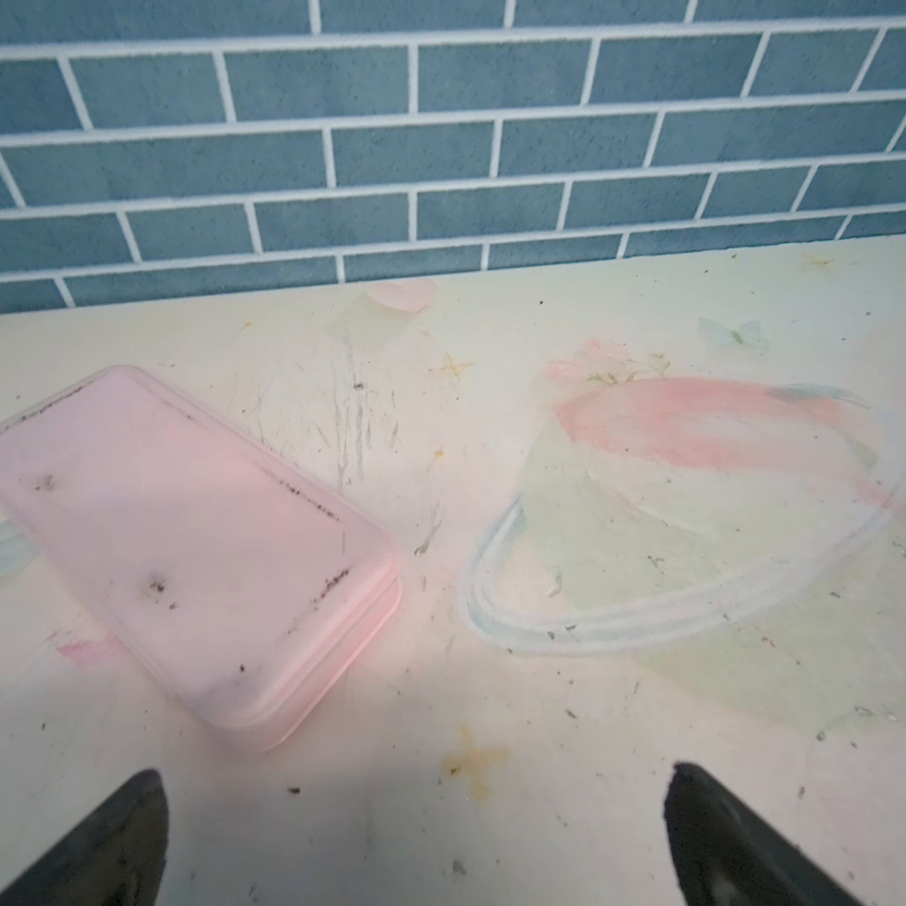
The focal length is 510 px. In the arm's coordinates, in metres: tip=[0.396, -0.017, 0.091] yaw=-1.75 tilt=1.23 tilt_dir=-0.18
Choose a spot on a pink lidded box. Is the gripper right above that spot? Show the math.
Pink lidded box: at (186, 547)
Where the gripper would land: (407, 880)
Offset right in the image ~ -0.084 m
Offset up in the image ~ 0.095 m
Image right, in the arm's axes = (cos(yaw), sin(yaw)) = (cos(-1.75), sin(-1.75)) = (-0.178, -0.984)
Image up, in the arm's axes = (-sin(yaw), cos(yaw)) = (0.984, -0.178)
Move = offset right * image right + offset up * image up = -0.084 * (-0.178, -0.984) + 0.095 * (0.984, -0.178) = (0.108, 0.066) m
Target = tip + move = (0.396, -0.017) + (0.108, 0.066) = (0.504, 0.049) m
Length of the move = sqrt(0.108**2 + 0.066**2) = 0.127 m
Lined up (within 0.02 m)? 0.127 >= 0.02, so no
